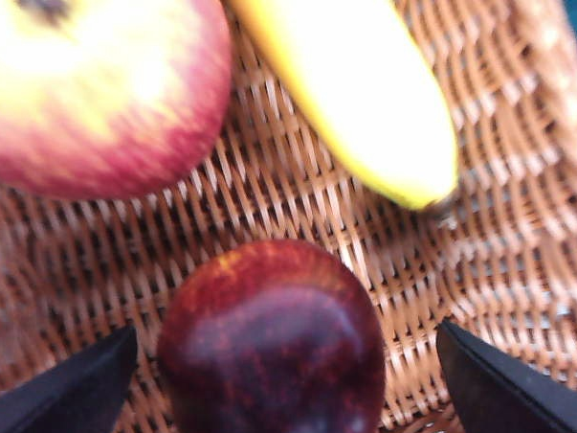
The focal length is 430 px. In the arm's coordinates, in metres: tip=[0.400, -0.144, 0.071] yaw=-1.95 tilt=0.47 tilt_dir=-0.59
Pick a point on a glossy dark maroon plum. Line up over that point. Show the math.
Glossy dark maroon plum: pixel (273, 350)
Spot straight below the gripper: (292, 335)
Error right in the picture: about -0.008 m
Error up in the picture: about 0.001 m
Picture right, in the arm's axes = (cos(yaw), sin(yaw)) = (cos(-1.95), sin(-1.95)) = (-0.370, -0.929)
Picture up, in the arm's axes = (-sin(yaw), cos(yaw)) = (0.929, -0.370)
Move = error right * picture right + error up * picture up = -0.008 * (-0.370, -0.929) + 0.001 * (0.929, -0.370) = (0.004, 0.007) m
New position = tip + move = (0.400, -0.144) + (0.004, 0.007) = (0.404, -0.137) m
Distance to move = sqrt(0.004^2 + 0.007^2) = 0.008 m
Lined up before moving (within 0.02 m)? 0.008 < 0.02, so yes
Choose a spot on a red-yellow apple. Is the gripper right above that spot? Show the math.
Red-yellow apple: pixel (95, 91)
Spot straight below the gripper: (292, 335)
Error right in the picture: about -0.043 m
Error up in the picture: about 0.053 m
Picture right, in the arm's axes = (cos(yaw), sin(yaw)) = (cos(-1.95), sin(-1.95)) = (-0.370, -0.929)
Picture up, in the arm's axes = (-sin(yaw), cos(yaw)) = (0.929, -0.370)
Move = error right * picture right + error up * picture up = -0.043 * (-0.370, -0.929) + 0.053 * (0.929, -0.370) = (0.065, 0.020) m
New position = tip + move = (0.400, -0.144) + (0.065, 0.020) = (0.465, -0.124) m
Distance to move = sqrt(0.065^2 + 0.020^2) = 0.068 m
Lined up (within 0.02 m)? 0.068 >= 0.02, so no
